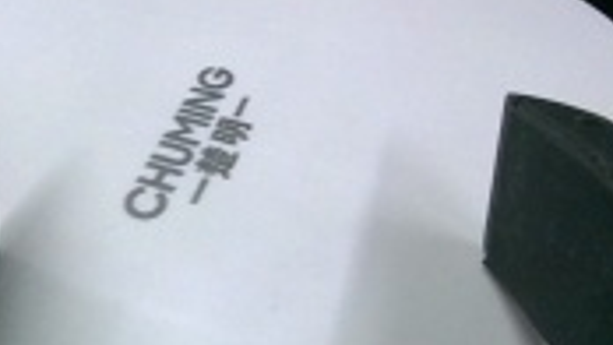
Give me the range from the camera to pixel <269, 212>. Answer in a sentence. That's 0.11 metres.
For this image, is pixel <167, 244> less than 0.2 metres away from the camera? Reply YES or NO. YES
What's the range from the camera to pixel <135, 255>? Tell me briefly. Around 0.10 metres.
